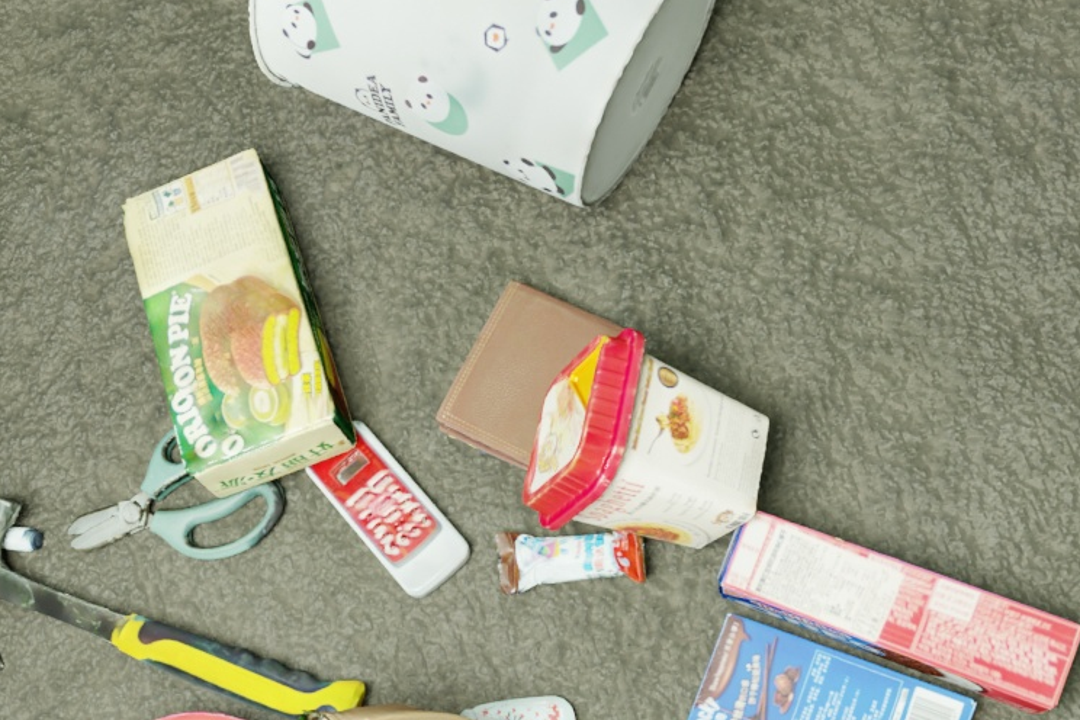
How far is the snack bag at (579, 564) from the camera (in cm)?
90.2
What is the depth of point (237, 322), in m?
0.940
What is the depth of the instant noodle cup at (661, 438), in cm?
85.3
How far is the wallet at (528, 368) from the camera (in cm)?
93.6
